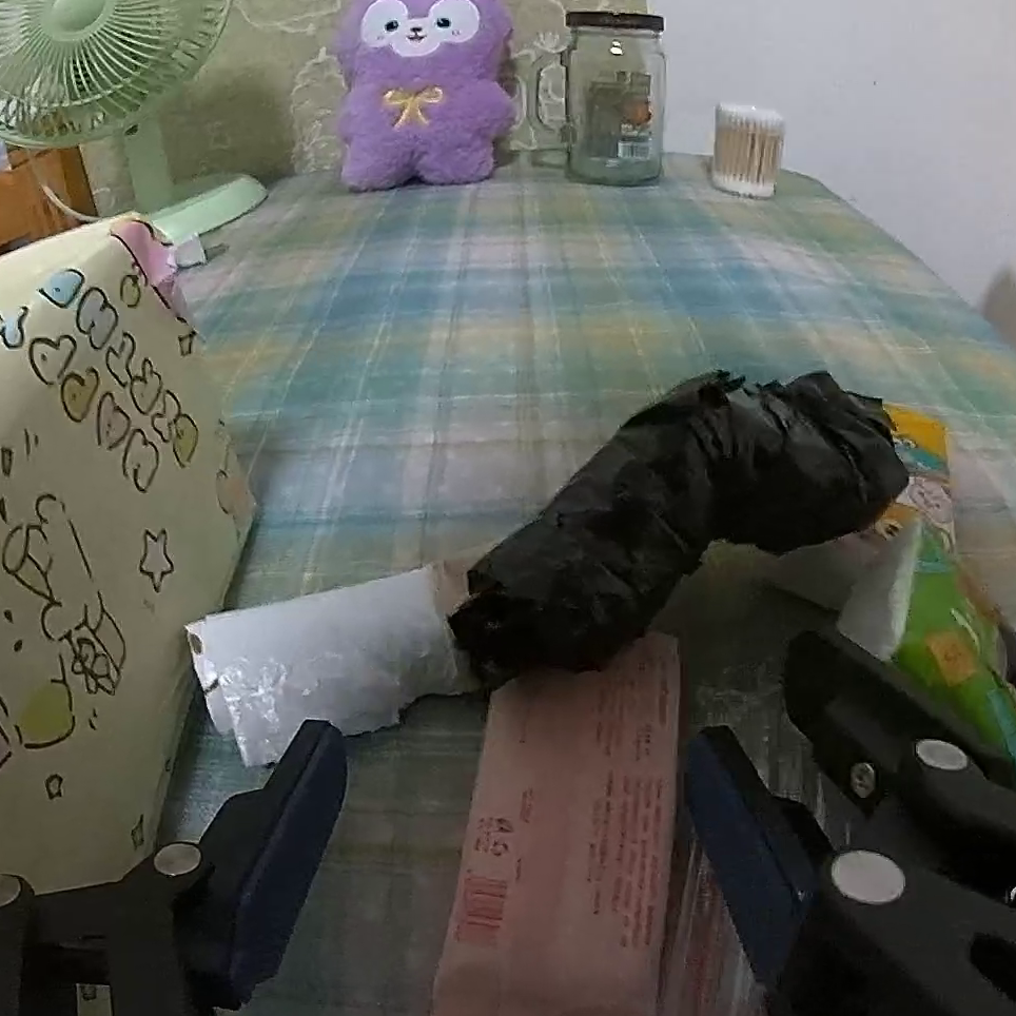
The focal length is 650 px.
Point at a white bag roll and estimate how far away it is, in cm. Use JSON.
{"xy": [313, 662], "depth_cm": 13.1}
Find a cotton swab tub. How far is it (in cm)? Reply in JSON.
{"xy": [744, 151], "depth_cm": 39.5}
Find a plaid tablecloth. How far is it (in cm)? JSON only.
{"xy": [554, 304], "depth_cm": 27.4}
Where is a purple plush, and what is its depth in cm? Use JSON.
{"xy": [424, 77], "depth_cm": 37.3}
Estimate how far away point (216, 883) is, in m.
0.065
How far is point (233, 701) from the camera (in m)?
0.124
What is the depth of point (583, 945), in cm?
10.3
